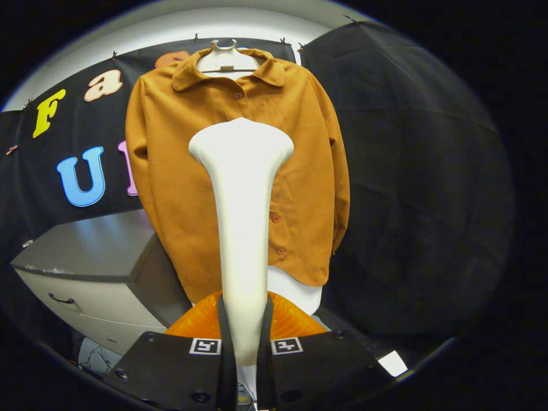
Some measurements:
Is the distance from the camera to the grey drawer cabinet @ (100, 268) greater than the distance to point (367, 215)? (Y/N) N.
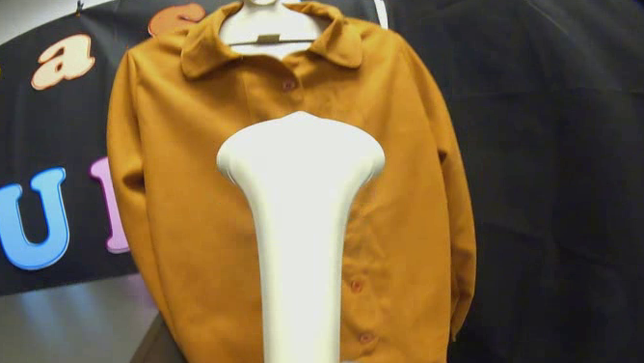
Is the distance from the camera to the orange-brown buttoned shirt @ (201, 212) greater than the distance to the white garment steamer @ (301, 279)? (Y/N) Y.
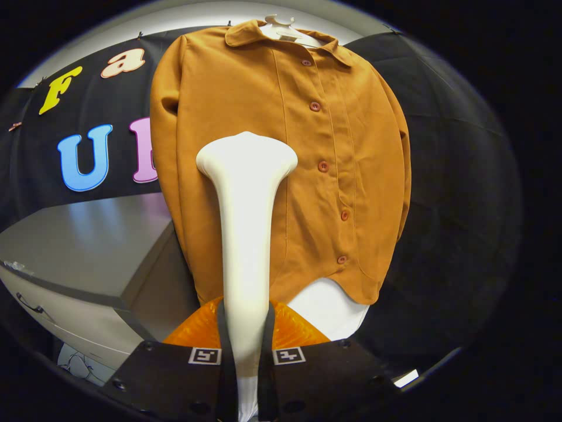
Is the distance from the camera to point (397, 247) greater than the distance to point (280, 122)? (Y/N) Y.
